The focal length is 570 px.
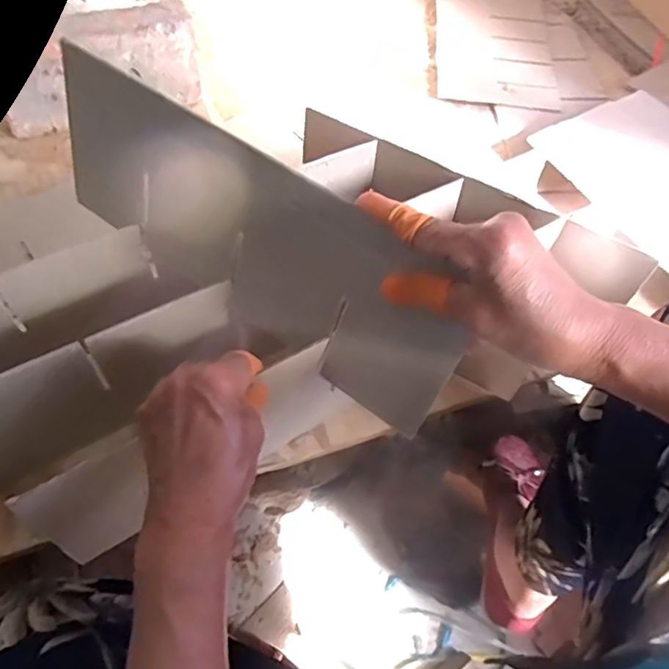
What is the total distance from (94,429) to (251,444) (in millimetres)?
215

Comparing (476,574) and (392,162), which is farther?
(476,574)

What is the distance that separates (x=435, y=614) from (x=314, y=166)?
1.931ft

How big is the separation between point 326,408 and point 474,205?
8.89 inches

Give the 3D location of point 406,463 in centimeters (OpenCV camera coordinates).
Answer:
(10.7, 19.1, 84.0)

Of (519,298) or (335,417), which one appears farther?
(335,417)

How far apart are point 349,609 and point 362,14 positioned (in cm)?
91.1

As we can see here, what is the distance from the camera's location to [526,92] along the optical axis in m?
0.790

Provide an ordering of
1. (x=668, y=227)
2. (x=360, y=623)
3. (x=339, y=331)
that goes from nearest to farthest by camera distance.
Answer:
(x=339, y=331)
(x=668, y=227)
(x=360, y=623)

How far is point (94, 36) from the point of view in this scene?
61.6 centimetres

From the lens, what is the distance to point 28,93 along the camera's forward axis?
64.0 cm

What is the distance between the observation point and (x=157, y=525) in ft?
1.008

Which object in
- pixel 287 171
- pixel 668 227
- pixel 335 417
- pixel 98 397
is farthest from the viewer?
pixel 668 227

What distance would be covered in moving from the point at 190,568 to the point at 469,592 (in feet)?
1.874

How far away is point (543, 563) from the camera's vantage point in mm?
573

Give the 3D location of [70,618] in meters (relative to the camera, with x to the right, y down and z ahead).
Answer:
(-0.165, 0.177, 0.355)

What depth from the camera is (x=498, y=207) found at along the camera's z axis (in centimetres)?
50.4

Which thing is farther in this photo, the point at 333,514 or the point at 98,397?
the point at 333,514

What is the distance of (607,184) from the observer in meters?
0.672

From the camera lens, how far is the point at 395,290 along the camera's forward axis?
0.345m

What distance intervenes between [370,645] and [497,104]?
734mm

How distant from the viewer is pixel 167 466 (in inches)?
12.48

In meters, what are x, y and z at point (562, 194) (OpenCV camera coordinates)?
(0.274, -0.169, 0.684)
